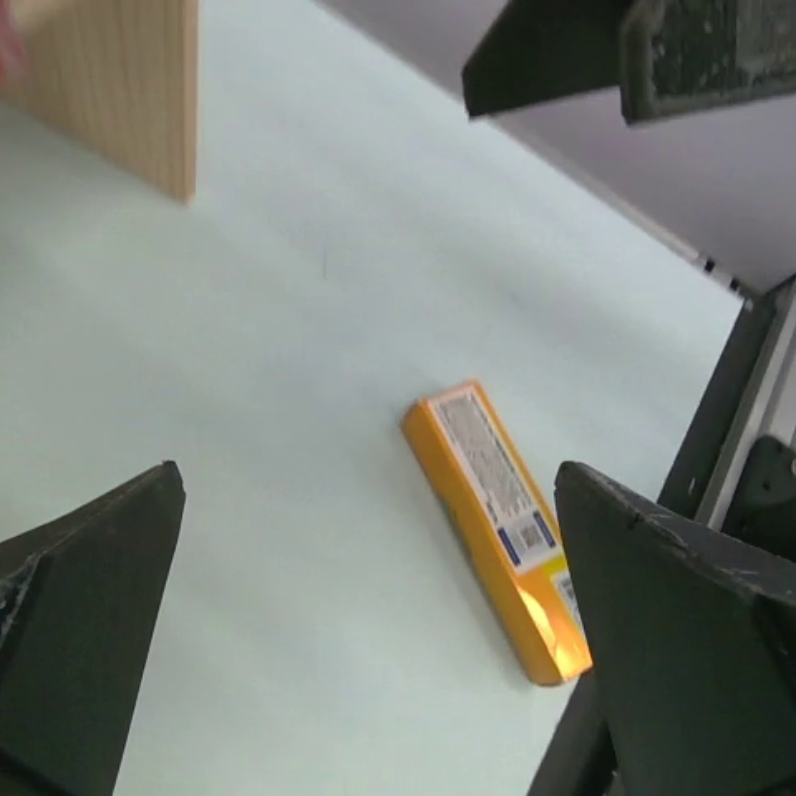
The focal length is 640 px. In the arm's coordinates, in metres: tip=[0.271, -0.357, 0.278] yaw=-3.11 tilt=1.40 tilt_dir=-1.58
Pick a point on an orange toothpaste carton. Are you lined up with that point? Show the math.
Orange toothpaste carton: pixel (506, 523)
Going straight down, the gripper lands at: (263, 635)
Gap right in the picture ≈ 0.141 m
Gap up in the picture ≈ 0.065 m
Picture right, in the arm's axes = (cos(yaw), sin(yaw)) = (cos(-3.11), sin(-3.11)) = (-1.000, -0.032)
Picture up, in the arm's axes = (-sin(yaw), cos(yaw)) = (0.032, -1.000)
Move = gap right * picture right + gap up * picture up = 0.141 * (-1.000, -0.032) + 0.065 * (0.032, -1.000) = (-0.139, -0.070) m
New position = tip + move = (0.271, -0.357) + (-0.139, -0.070) = (0.132, -0.427) m
Length of the move = sqrt((-0.139)^2 + (-0.070)^2) = 0.156 m
Lined up (within 0.02 m)? 0.156 >= 0.02, so no
